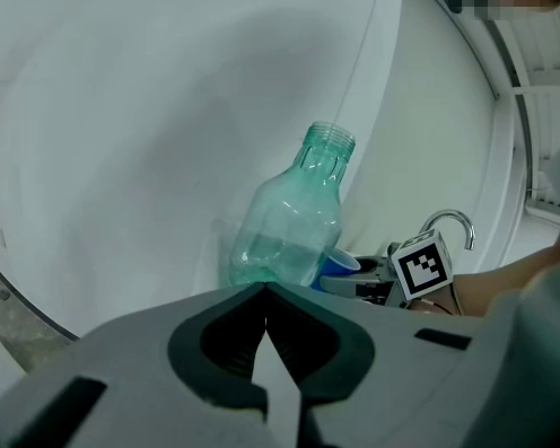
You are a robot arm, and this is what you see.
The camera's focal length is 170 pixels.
The point at (300,141) from the point at (121,97), distance?
A. 14.5 inches
B. 8.5 inches
A
Give an estimate of the distance between the point at (177,177) and the point at (241,165).
A. 4.8 inches
B. 9.5 inches
A
From the camera, how far is the bottle at (290,216)?
A. 7.5 inches
B. 3.7 inches
C. 1.9 inches
A
Distance of the point at (318,307) from the lens?
A. 3.2 inches
B. 2.0 inches
C. 5.2 inches
A
what depth is the point at (298,253) at
A. 8.3 inches
B. 20.8 inches
C. 5.2 inches
D. 13.1 inches
A
Give me the range from the camera to the point at (174,56).
A. 2.4 inches
B. 3.5 inches
C. 7.3 inches
D. 5.1 inches
C
